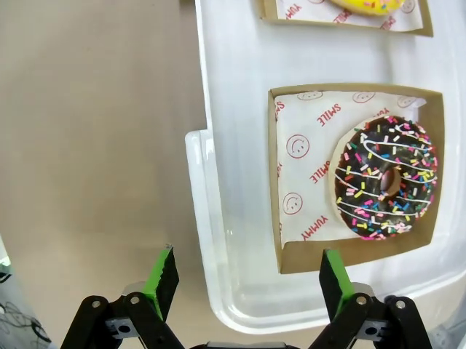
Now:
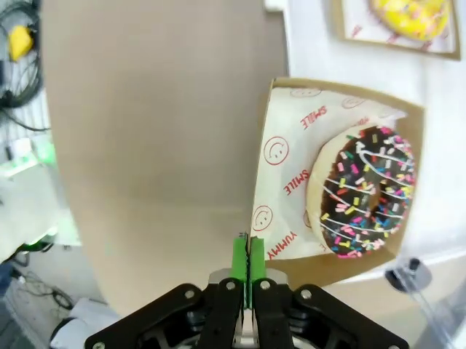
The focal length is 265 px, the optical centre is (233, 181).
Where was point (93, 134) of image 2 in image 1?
[13, 156]
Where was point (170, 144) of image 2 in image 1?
[81, 165]
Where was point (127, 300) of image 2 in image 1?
hidden
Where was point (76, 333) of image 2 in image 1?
out of view
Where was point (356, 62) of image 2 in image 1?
[295, 48]
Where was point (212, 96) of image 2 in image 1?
[122, 106]
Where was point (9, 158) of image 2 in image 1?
out of view
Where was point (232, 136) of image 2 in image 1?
[146, 153]
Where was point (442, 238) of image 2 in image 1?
[429, 263]
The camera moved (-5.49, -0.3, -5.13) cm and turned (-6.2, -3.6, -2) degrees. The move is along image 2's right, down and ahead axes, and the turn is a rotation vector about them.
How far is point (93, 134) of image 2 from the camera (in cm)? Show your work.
In image 1: (13, 156)
Lens distortion: too large to triangulate
Depth by eye ~ 26.3 cm
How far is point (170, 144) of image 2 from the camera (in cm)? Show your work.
In image 1: (81, 165)
Lens distortion: too large to triangulate
Depth by eye ~ 26.2 cm
